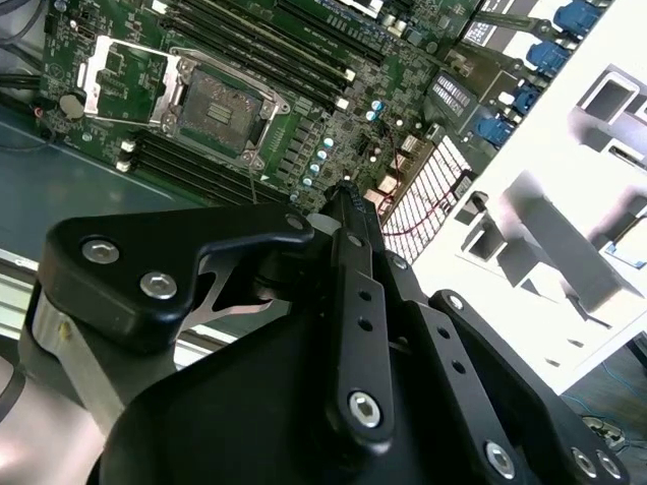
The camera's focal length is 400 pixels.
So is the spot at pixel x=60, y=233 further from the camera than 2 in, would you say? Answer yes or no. Yes
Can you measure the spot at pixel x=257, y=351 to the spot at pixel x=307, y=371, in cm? They're about 1.0 cm apart.
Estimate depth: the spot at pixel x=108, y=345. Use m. Looks like 0.072 m.
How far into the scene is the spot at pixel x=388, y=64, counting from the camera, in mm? 312 mm from the camera.
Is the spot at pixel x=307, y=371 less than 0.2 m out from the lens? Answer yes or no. Yes
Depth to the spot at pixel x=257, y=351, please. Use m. The camera is 0.076 m from the spot at pixel x=257, y=351.
